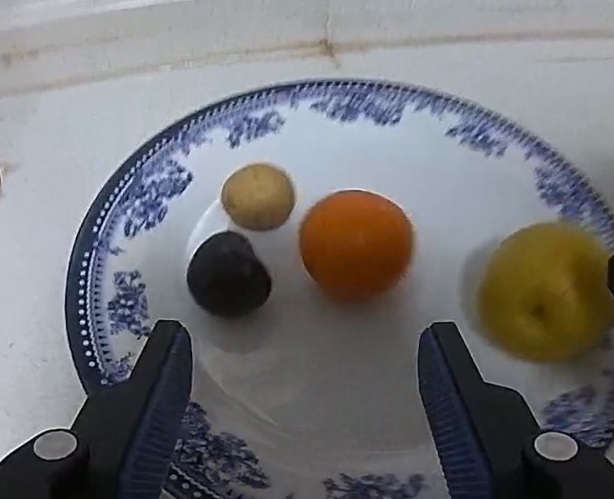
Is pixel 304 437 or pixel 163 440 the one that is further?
pixel 304 437

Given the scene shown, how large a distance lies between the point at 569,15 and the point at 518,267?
0.261 m

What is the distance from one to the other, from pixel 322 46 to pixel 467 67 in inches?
3.49

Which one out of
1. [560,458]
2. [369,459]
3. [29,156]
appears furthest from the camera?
[29,156]

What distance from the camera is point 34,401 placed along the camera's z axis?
18.8 cm

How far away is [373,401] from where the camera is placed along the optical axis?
0.623ft

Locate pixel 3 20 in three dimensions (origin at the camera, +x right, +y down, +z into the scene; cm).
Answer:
(-17.2, -12.4, 27.9)

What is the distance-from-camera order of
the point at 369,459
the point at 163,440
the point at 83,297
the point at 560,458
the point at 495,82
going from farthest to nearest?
the point at 495,82, the point at 83,297, the point at 369,459, the point at 163,440, the point at 560,458

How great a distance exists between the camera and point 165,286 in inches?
8.44

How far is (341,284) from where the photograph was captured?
0.192m

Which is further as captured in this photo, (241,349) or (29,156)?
(29,156)

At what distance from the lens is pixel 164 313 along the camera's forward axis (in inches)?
8.10

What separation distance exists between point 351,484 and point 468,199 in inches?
5.38

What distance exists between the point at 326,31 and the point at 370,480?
254mm

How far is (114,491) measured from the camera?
0.246 ft

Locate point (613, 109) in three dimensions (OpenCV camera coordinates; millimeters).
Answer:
(183, -79, 308)

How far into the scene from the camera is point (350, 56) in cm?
33.3

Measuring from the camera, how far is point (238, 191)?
0.223 meters

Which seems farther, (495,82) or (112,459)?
(495,82)

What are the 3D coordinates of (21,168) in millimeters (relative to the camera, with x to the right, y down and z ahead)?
(-143, -38, 267)

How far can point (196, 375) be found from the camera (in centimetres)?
19.1

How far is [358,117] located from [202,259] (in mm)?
119

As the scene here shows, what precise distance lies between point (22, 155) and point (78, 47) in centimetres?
7.3
